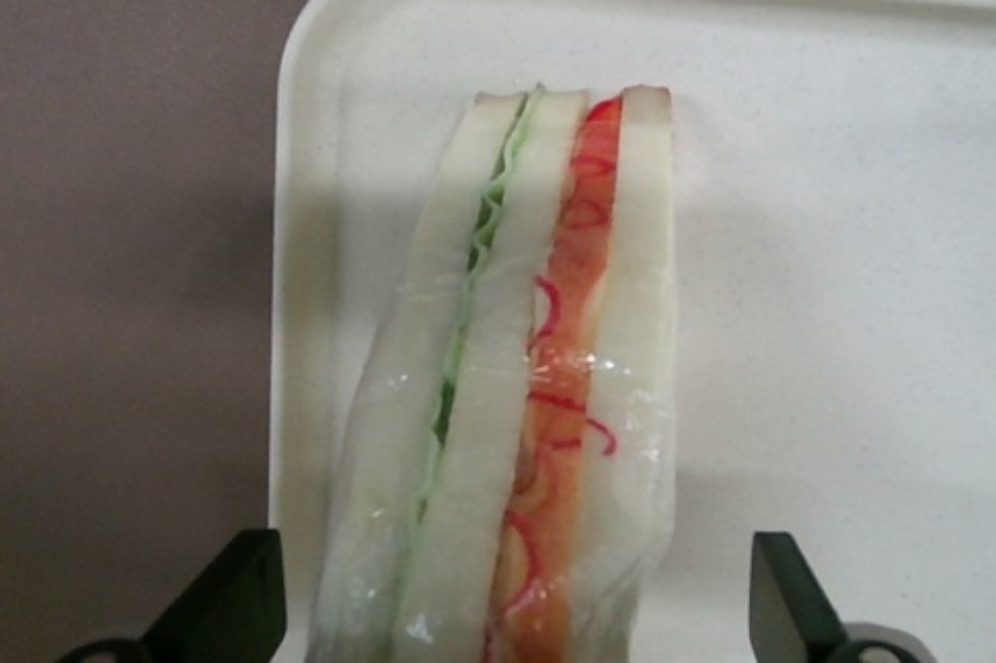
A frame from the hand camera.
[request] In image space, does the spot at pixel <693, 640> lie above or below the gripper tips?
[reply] Below
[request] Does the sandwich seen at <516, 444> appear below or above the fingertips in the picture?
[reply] Above
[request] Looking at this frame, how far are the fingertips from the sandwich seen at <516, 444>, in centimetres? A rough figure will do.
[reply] About 4 centimetres
